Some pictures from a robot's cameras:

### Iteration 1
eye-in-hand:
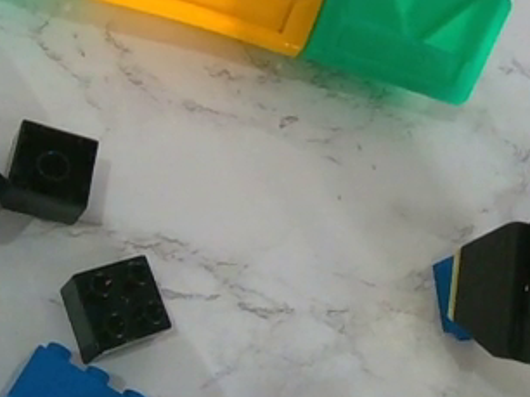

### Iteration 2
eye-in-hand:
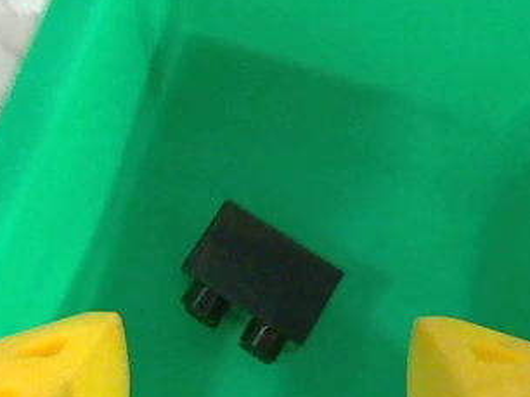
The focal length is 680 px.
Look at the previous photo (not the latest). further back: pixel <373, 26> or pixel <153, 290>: Pixel <373, 26>.
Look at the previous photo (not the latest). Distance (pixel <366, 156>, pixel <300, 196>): 60 millimetres.
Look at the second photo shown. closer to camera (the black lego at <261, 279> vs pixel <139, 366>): The black lego at <261, 279>.
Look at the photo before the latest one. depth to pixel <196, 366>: 291 millimetres.
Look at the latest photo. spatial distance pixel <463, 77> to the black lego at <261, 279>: 79 millimetres.
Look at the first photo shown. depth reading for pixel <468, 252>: 326 millimetres.
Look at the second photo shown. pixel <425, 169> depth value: 195 millimetres.
